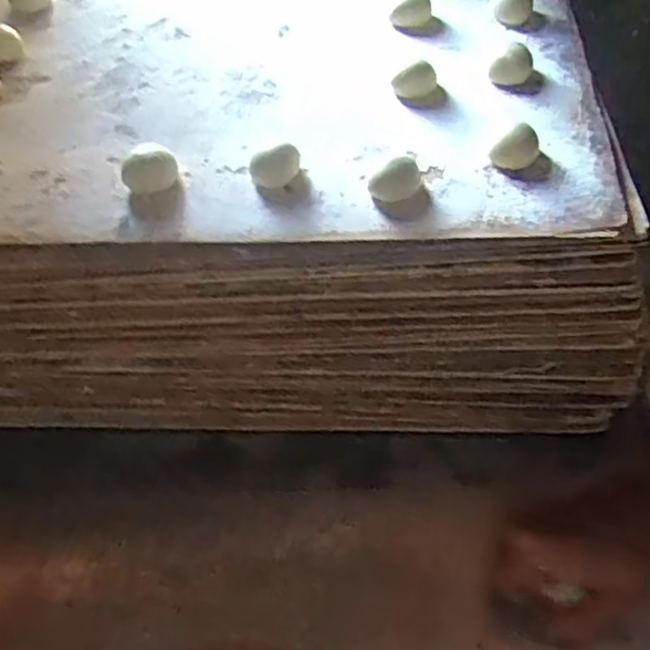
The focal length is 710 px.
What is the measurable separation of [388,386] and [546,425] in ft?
0.413

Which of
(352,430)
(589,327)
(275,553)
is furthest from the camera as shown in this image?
(352,430)

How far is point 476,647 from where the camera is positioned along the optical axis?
1.494 ft

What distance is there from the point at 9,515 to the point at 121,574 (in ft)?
0.349

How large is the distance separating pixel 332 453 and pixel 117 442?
0.570 ft

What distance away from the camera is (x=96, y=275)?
1.487ft

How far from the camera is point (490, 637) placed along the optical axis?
458mm

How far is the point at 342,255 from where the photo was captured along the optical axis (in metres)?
0.430

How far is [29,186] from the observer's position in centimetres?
48.1

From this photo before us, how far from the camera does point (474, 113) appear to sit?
490 millimetres

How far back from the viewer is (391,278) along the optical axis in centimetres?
44.2

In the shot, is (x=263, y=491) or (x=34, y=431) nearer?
(x=263, y=491)

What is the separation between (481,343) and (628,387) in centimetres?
11.5

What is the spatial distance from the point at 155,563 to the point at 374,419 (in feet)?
0.598

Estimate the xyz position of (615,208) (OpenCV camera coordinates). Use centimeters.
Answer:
(17.4, -7.0, 40.8)

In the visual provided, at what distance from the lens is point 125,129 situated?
51.5 cm

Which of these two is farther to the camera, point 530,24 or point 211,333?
point 530,24

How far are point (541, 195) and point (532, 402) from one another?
168 millimetres

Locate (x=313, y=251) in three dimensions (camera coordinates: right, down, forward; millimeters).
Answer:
(-6, -45, 428)

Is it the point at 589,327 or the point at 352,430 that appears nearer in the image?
the point at 589,327

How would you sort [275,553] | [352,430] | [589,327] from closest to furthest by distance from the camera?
[589,327] < [275,553] < [352,430]

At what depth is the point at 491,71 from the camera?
494mm

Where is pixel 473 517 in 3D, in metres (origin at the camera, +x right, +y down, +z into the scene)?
(0.104, 0.133, 0.495)
